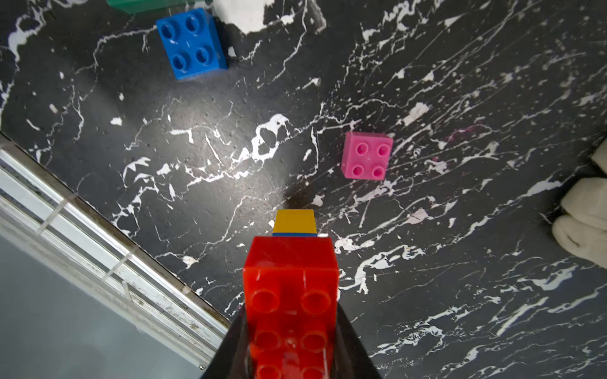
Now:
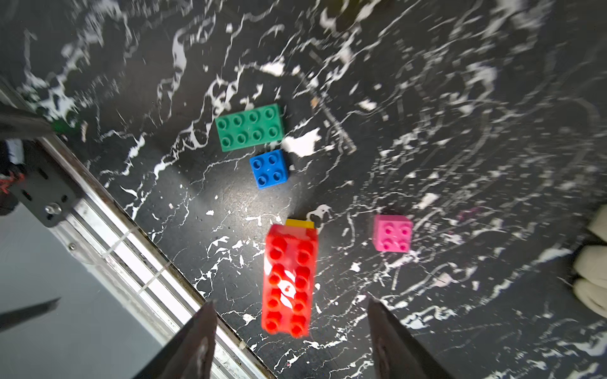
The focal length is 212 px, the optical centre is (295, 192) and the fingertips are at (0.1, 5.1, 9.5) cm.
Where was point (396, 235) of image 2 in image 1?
[372, 158]
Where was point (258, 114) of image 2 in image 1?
out of view
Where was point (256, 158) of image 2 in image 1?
[166, 20]
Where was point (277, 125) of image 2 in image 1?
out of view
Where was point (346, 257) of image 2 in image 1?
[306, 188]
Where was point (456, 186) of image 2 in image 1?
[455, 94]
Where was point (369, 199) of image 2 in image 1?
[341, 108]
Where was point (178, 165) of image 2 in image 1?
[48, 38]
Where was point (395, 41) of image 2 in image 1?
out of view
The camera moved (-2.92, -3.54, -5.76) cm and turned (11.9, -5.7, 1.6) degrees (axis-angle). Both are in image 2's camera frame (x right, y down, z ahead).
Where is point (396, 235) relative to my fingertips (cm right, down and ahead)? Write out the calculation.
Match in image 1: (372, 158)
Lens distortion: small, but non-square pixels can throw off triangulation
Depth by eye ≈ 22.0 cm
Right of the camera ≈ 10.6 cm
Down from the camera ≈ 4.2 cm
From the fingertips = (right, down, depth) - fingertips = (10.6, 4.2, 22.0) - (0.1, 5.1, 9.5) = (10.5, -0.9, 12.5) cm
Between the fingers? no
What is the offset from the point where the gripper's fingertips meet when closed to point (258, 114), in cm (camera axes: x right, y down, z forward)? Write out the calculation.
Match in image 1: out of view, so can't triangulate
Depth by eye ≈ 20.4 cm
Right of the camera ≈ -3.5 cm
Down from the camera ≈ -6.9 cm
From the fingertips = (right, down, depth) - fingertips = (-3.5, -6.9, 20.4) - (0.1, 5.1, 9.5) = (-3.6, -12.0, 10.9) cm
Between the fingers? no
